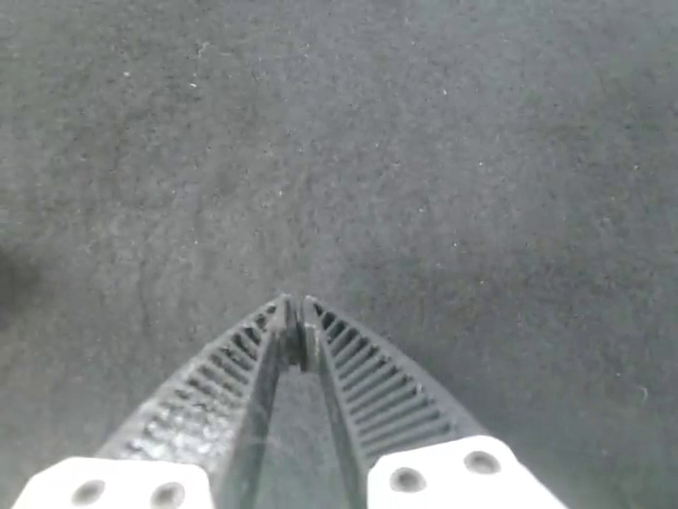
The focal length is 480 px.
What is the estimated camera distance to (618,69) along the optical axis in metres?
0.159

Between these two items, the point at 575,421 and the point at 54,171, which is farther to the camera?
the point at 54,171

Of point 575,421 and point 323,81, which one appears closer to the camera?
point 575,421

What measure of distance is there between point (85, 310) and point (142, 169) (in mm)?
52

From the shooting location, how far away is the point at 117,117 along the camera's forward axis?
0.175 meters

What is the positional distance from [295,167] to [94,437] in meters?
0.108

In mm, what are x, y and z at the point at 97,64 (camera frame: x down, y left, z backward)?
(-68, 88, -181)

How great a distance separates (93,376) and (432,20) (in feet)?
0.545

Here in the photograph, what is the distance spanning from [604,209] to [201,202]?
13.1 cm

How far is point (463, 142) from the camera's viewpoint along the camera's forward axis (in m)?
0.160

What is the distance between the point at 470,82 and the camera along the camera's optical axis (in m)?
0.164

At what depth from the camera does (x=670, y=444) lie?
0.136 meters

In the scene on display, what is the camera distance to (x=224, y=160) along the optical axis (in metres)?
0.168

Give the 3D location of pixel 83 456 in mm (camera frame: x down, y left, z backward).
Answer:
(66, 79, -152)

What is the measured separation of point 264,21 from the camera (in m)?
0.177

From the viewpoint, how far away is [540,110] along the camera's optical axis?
15.9 centimetres

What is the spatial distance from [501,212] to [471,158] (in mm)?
20

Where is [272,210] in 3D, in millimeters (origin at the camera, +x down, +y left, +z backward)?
(-12, 20, -162)

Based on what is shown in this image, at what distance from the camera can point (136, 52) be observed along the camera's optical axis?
0.180 m

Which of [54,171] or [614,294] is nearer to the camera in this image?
[614,294]

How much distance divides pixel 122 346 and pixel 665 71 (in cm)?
19.9
